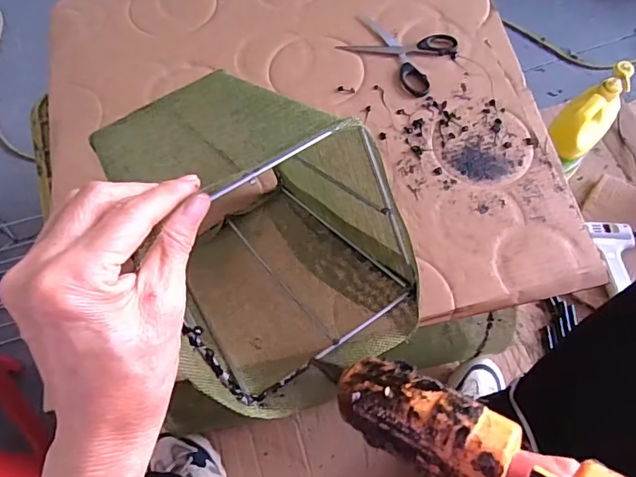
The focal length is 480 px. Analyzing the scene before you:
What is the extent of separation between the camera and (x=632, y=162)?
2.940 feet

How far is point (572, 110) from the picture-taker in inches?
28.39

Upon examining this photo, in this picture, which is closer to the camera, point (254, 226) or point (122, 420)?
point (122, 420)

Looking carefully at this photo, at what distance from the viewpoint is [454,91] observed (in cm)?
58.4

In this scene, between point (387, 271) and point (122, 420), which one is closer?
point (122, 420)

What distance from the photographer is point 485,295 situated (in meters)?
0.475

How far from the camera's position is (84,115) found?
0.597 meters

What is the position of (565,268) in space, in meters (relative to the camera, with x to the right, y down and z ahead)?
(0.255, 0.031, 0.477)

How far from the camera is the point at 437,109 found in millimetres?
576

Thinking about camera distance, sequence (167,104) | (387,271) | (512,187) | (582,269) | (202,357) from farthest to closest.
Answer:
(512,187)
(582,269)
(167,104)
(387,271)
(202,357)

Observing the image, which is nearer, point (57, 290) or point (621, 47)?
point (57, 290)

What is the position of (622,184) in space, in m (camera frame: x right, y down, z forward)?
(0.576, -0.102, 0.866)

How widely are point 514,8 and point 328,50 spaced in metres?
0.834

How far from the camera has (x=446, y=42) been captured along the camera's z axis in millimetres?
612

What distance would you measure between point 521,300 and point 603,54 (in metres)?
0.886

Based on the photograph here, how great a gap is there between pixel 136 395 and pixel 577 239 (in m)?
0.453

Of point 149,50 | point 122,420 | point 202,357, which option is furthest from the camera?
point 149,50

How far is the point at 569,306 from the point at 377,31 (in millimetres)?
543

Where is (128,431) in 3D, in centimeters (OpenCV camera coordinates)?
(-8.1, 8.4, 22.0)

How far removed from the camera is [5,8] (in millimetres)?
1199

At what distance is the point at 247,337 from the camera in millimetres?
474

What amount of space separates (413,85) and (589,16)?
2.753ft

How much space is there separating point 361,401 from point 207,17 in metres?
0.577
